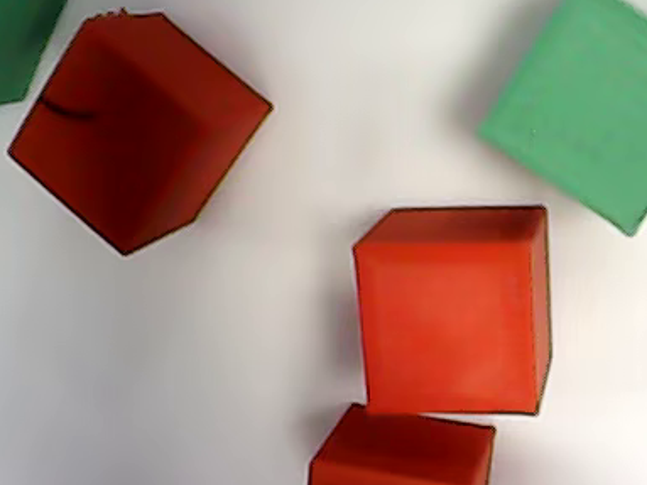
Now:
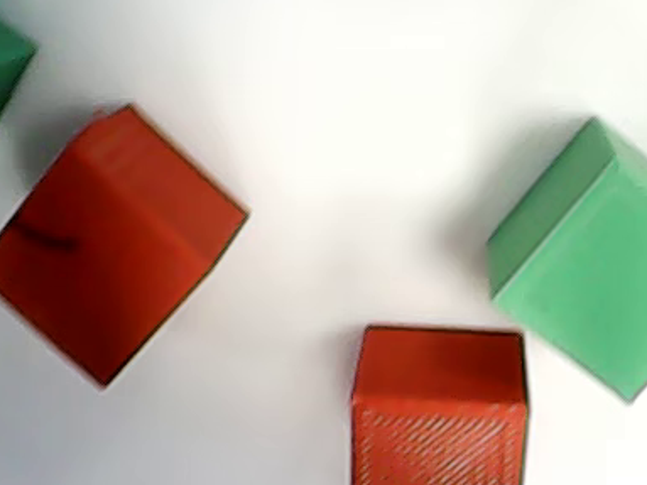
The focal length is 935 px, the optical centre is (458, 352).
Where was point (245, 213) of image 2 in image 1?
[269, 105]
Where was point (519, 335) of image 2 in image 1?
[541, 206]
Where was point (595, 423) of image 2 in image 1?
[627, 297]
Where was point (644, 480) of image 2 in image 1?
out of view
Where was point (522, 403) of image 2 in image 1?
[526, 247]
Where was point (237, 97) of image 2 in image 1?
out of view
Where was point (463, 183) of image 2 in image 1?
[469, 55]
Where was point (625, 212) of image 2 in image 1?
[600, 33]
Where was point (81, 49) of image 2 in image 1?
out of view
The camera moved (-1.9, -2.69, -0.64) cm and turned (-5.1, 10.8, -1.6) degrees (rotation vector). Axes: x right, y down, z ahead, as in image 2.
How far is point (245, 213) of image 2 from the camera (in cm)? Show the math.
Match in image 1: (269, 105)
Lens distortion: too large to triangulate
Depth by eye ≈ 11.5 cm
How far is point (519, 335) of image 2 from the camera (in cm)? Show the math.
Match in image 1: (541, 206)
Lens distortion: small
Corrected for the turn = (541, 206) rotated by (5.1, -10.8, 1.6) degrees = (369, 119)
Parallax in y = 119 − 335 = -216 px
Pixels from centre = 119 − 352 = -233 px
Depth = (focal length × move down − pixels from centre × move ahead) / parallax = (935 × (-2.69) − (-233) × (-0.64)) / (-216) = (-2515.15 − 149.12) / (-216) = -2664.27 / (-216) = 12.3 cm
